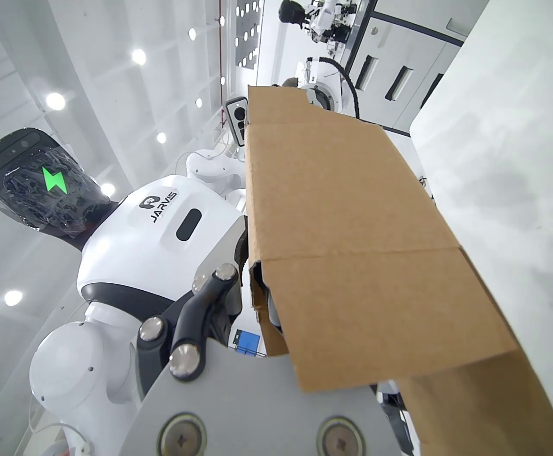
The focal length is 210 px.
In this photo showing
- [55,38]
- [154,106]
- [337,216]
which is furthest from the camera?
[154,106]

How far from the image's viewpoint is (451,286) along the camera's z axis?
67 mm

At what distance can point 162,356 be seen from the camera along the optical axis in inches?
2.59

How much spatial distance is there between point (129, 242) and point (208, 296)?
317 mm

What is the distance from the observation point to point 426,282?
68 mm

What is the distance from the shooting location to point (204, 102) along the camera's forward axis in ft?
17.943

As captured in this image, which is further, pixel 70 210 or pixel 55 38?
pixel 55 38

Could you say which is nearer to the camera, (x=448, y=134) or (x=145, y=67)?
(x=448, y=134)

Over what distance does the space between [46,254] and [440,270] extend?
15.693ft

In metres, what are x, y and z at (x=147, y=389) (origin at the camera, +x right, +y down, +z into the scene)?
(-0.035, 0.049, 0.057)

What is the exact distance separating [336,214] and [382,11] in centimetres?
89.9

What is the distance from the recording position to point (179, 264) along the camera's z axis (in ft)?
1.065

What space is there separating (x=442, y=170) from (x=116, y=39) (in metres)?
5.089

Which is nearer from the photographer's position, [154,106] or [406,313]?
[406,313]

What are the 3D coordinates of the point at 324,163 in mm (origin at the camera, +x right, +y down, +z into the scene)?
(26, -27, 97)

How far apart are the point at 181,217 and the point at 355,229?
33.2 cm

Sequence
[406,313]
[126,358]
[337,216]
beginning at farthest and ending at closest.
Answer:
1. [126,358]
2. [337,216]
3. [406,313]

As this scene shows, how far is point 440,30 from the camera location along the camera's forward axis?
0.580 metres

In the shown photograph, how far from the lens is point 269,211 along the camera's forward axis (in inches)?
3.25

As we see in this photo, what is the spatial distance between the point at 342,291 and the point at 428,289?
3.0cm

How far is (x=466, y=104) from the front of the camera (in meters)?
0.388

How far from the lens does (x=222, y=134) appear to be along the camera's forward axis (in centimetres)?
628.2

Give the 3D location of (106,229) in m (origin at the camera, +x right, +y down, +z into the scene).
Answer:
(-0.280, 0.015, 0.351)
